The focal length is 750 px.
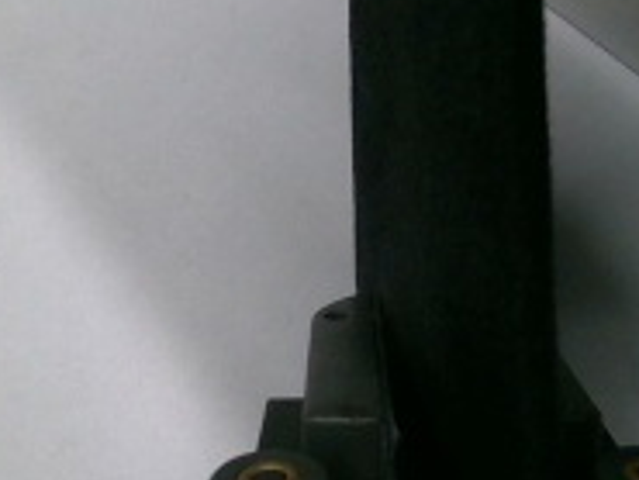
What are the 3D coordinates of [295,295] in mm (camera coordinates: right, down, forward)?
(-4, 10, 129)

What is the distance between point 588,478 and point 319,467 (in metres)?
0.026

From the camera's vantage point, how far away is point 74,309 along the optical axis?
137mm

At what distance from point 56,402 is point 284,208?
2.05 inches

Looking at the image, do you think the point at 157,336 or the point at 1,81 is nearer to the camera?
the point at 157,336

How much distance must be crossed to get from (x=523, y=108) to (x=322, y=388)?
0.040 metres

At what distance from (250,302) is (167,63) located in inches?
2.43

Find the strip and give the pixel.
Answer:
(450, 98)

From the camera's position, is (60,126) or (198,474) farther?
(60,126)

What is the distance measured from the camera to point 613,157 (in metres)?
0.132

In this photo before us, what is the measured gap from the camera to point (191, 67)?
162 millimetres

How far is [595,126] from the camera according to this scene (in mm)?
136

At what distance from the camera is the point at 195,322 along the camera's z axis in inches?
5.14

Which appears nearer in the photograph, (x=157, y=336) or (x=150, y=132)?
(x=157, y=336)

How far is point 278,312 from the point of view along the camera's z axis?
0.128m

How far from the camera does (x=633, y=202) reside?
12.6 cm

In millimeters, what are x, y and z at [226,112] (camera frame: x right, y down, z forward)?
(-18, -25, 154)

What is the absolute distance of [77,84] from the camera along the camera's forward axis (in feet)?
0.545
